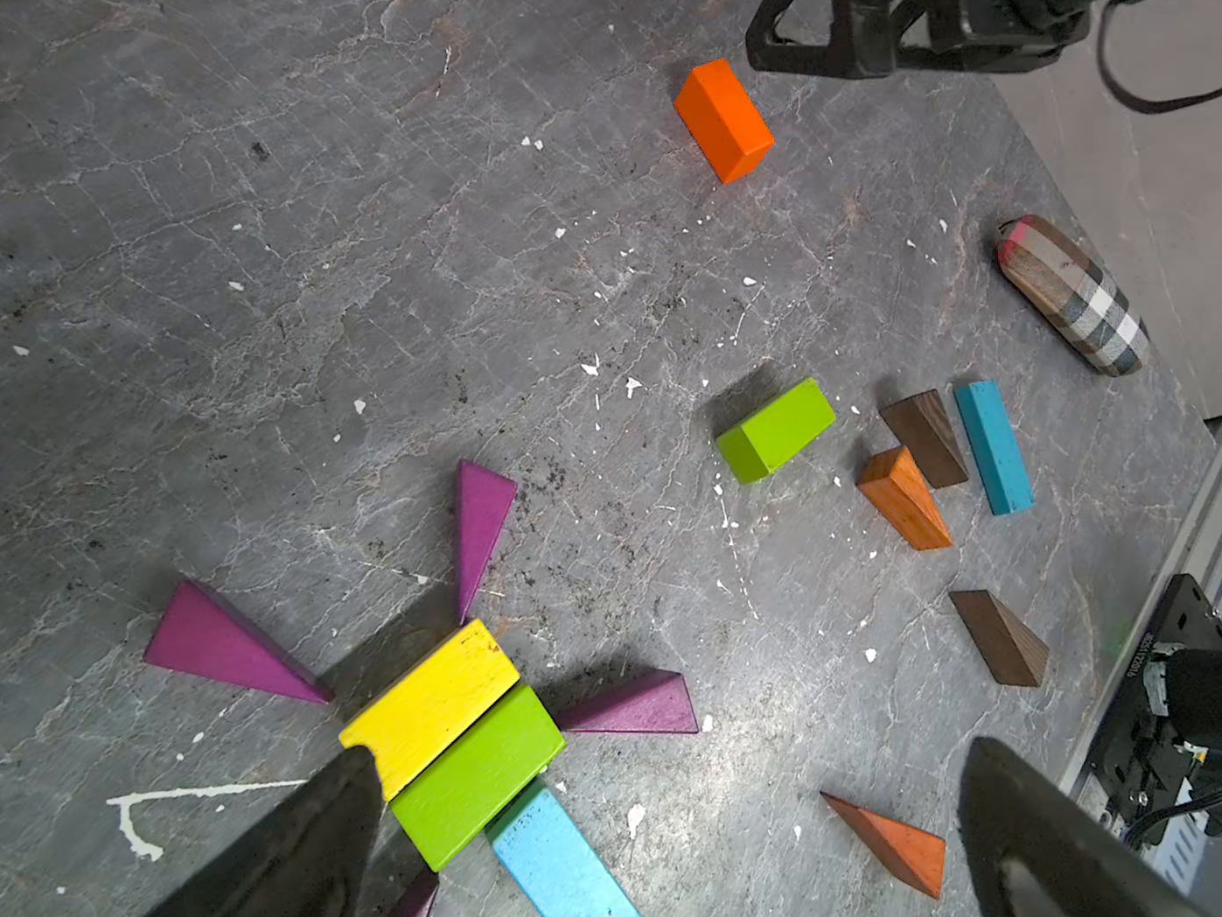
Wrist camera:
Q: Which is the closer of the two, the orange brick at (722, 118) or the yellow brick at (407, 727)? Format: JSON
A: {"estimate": "yellow brick"}
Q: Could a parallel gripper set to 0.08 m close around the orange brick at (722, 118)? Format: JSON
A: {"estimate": true}
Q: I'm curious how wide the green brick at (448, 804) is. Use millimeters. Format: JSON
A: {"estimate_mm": 30}
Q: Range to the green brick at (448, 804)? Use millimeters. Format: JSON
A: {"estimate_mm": 215}
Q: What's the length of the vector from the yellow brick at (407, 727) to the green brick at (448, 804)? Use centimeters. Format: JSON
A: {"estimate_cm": 3.0}
